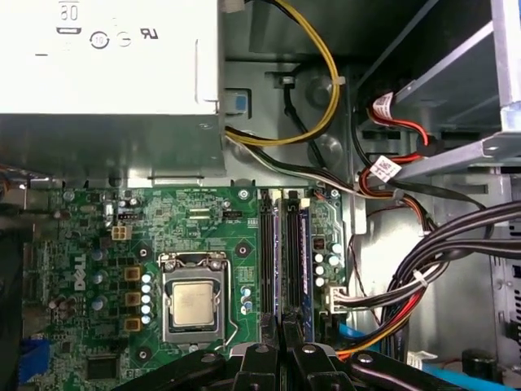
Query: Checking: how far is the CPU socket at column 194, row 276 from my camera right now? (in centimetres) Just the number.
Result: 23.9
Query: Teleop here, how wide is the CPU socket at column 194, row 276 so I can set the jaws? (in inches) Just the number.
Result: 1.8
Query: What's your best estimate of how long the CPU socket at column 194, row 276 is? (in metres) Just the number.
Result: 0.066
